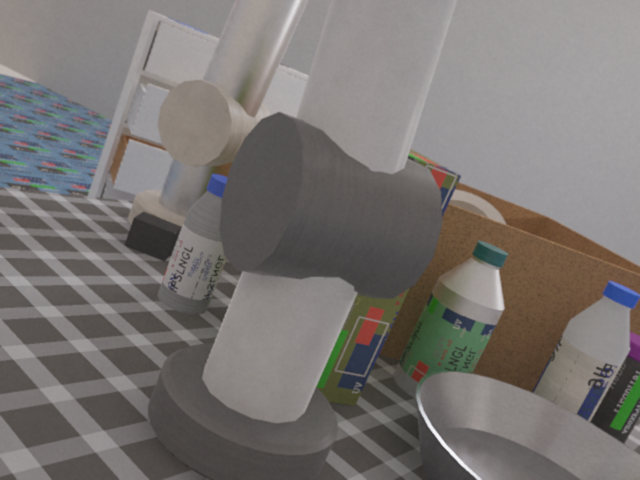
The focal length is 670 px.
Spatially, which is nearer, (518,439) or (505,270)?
(518,439)

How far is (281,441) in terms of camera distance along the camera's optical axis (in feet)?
1.288

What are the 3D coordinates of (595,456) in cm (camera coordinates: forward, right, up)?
(59.1, 24.3, -19.1)

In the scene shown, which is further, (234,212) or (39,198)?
(39,198)

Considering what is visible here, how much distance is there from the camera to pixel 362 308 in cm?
52.0

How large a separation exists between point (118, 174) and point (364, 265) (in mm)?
1677

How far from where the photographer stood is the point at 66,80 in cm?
494.9

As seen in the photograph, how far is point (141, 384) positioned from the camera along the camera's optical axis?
45.8 cm

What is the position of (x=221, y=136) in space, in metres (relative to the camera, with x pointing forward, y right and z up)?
(0.702, -0.103, 0.109)

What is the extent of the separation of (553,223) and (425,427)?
0.628m

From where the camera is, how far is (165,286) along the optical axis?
0.597 meters

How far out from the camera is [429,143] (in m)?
3.960

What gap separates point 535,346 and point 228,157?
1.296ft

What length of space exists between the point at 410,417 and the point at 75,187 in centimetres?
272.4

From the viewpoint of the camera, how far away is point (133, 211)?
2.469ft

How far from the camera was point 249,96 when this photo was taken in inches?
28.46
